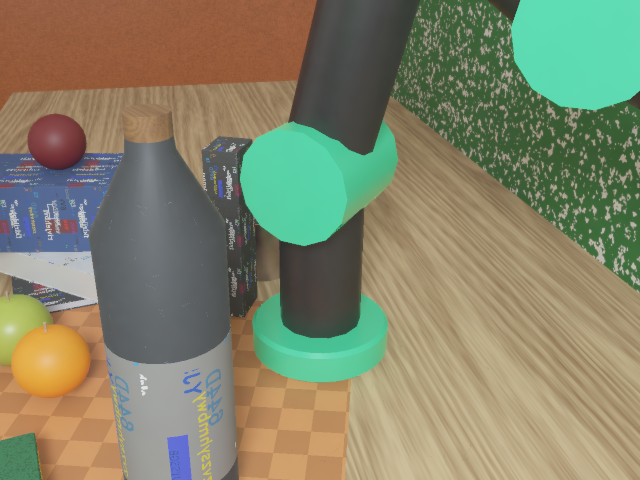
Depth order question: does the spot at pixel [0, 145] come after the ball located at [56, 141] going away from the camera? Return a boolean. True
Estimate the true distance between the box located at [236, 216] and the ball located at [56, 141]. Report lengths in metres. A rough figure will do. 0.24 m.
From this vantage point, how far off is the bottle located at [165, 310] in metres? A rough figure will do. 0.45 m.
Is the camera closer to the spot at pixel [271, 289] than to the spot at pixel [359, 393]? Return a boolean. False
Calculate the distance from the bottle located at [165, 310] to the spot at pixel [359, 393]. Report lengths in metres. A rough figure will do. 0.29 m.
the depth at the box located at [236, 216] in metres? A rough figure will do. 0.75 m.
The spot at pixel [329, 311] to the spot at pixel [118, 426], how far in metres? A rough figure will do. 0.25 m.
